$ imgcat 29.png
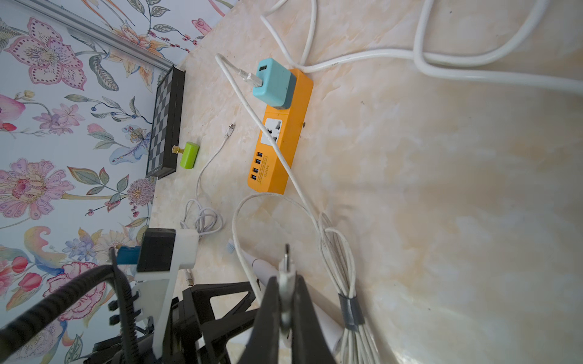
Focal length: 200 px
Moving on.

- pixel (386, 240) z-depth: 7.4 inches
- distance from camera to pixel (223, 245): 14.6 inches
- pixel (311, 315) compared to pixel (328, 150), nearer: Pixel (311, 315)
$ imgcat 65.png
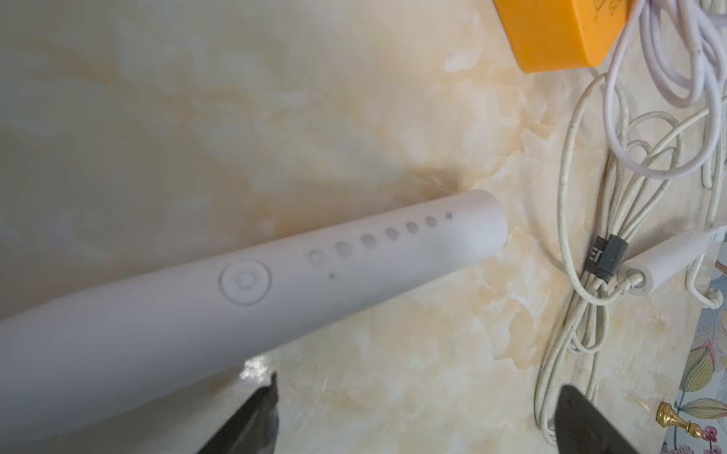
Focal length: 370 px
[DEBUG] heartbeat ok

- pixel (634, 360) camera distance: 11.8 inches
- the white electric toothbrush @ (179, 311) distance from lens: 3.3 inches
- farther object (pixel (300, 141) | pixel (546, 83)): Pixel (546, 83)
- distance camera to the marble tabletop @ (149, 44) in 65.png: 3.4 inches
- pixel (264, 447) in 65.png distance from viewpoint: 3.8 inches
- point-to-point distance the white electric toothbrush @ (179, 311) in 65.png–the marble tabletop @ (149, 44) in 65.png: 2.1 inches
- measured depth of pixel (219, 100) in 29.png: 18.3 inches
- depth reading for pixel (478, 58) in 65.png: 5.3 inches
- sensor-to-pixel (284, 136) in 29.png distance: 10.3 inches
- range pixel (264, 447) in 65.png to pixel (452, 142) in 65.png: 4.1 inches
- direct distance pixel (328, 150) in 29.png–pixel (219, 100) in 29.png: 12.8 inches
